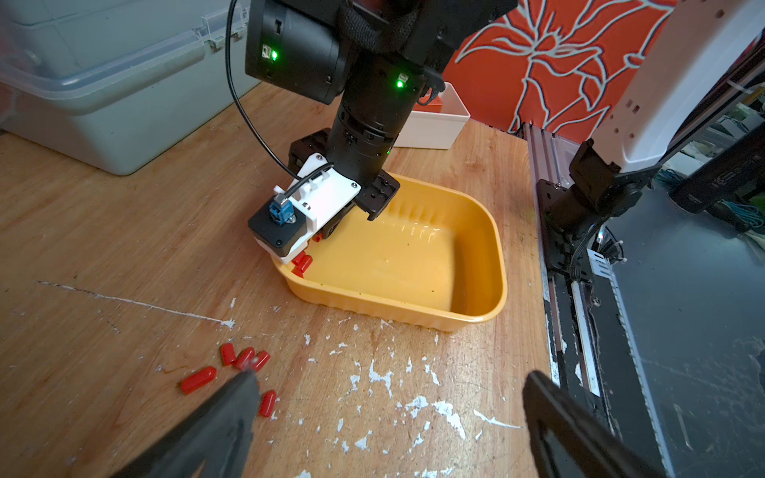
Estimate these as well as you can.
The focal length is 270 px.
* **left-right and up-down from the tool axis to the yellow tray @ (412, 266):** 3.5 cm right, 10.7 cm down.
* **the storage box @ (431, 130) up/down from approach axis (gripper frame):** 2.3 cm up.
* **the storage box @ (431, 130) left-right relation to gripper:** Right.
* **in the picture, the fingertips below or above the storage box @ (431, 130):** Below.
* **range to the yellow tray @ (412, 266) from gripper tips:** 25.5 cm.
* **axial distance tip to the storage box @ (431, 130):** 43.7 cm.
